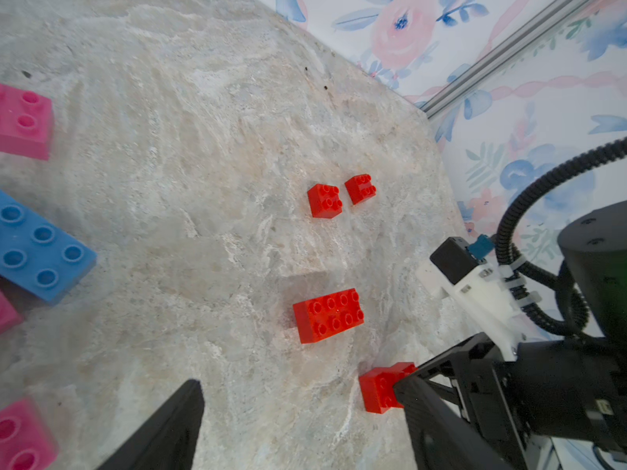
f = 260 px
If the long red block at (x=329, y=316) is towed to the right on screen, is it being pulled toward the blue brick at (x=11, y=239)? no
If the blue brick at (x=11, y=239) tows the long red block at (x=329, y=316) behind it, which way is the pair heading in the image, left or right? left
